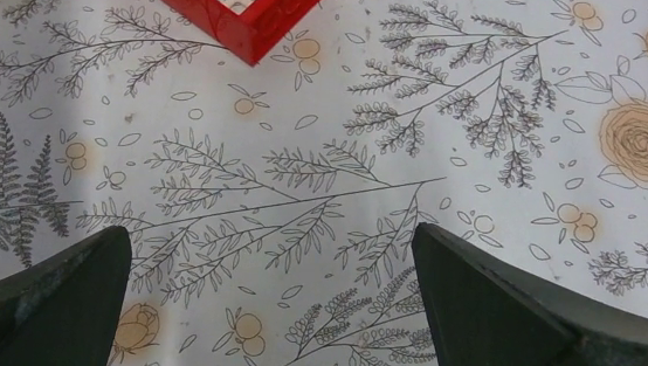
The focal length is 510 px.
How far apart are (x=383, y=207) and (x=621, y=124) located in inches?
4.60

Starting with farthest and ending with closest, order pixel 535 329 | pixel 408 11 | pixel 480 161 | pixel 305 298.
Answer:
pixel 408 11
pixel 480 161
pixel 305 298
pixel 535 329

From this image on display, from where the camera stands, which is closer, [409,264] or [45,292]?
[45,292]

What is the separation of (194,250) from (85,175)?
2.37 inches

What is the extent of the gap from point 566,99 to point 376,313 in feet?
0.438

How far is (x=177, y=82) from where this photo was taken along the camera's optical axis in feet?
0.760

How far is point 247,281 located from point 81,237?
7.3cm

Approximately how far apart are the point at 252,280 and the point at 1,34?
175 mm

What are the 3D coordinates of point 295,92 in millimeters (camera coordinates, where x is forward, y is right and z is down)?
(234, -14, -42)

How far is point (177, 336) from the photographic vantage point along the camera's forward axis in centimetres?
19.4

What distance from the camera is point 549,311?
0.090 m

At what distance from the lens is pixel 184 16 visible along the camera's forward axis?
244mm

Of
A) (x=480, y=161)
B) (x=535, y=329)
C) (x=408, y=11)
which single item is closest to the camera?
(x=535, y=329)

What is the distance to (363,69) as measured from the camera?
241 millimetres

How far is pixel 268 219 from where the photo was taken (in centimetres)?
21.3

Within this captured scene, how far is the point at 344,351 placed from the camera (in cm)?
19.8

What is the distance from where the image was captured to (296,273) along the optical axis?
0.677ft

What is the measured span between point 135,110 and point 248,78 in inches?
2.15

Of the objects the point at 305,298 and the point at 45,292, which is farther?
the point at 305,298

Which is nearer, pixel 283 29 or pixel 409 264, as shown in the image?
pixel 409 264

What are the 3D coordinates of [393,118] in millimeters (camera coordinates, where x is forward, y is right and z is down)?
(233, 31, -29)

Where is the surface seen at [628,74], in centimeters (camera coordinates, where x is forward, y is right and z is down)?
(25.0, 14.2, -5.1)

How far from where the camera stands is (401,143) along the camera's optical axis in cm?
22.9
